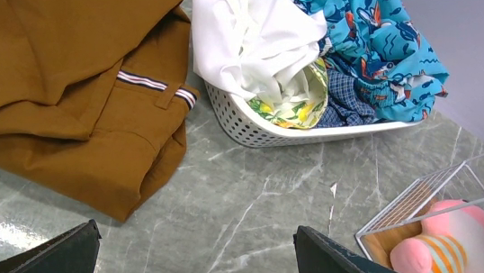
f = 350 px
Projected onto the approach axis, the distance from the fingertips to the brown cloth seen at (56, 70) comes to 23 cm.
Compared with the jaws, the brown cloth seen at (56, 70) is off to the left.
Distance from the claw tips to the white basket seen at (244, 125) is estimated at 29 cm.
